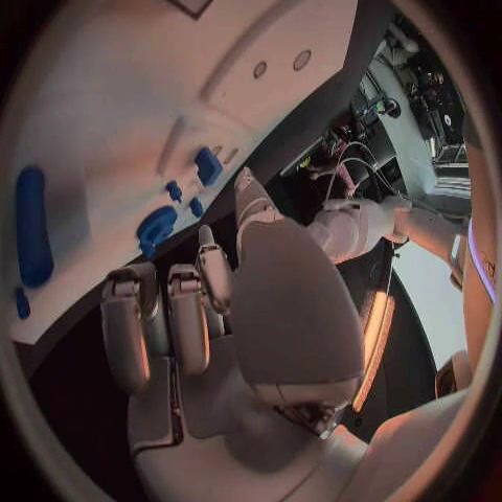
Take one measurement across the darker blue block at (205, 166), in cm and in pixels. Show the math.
True size: about 2.2 cm
Opposite edges: (197, 171), (219, 160)
Apparent size = sqrt((219 - 197)^2 + (171 - 160)^2) = 25 px
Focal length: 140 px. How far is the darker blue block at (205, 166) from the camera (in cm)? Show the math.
Depth = focal length * true size / apparent size = 140 * 2.2 / 25 = 12.3 cm
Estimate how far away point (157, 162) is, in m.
0.094
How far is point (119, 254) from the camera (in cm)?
14.8
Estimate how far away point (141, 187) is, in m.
0.101
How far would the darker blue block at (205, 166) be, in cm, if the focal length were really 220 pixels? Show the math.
Depth = focal length * true size / apparent size = 220 * 2.2 / 25 = 19.4 cm
